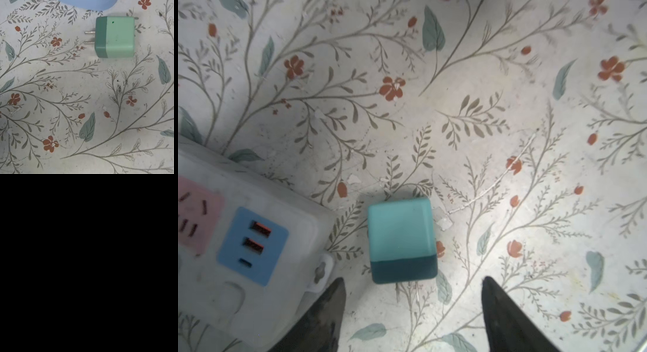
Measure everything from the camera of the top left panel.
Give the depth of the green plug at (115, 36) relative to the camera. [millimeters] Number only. 190
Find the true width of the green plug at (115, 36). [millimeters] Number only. 46
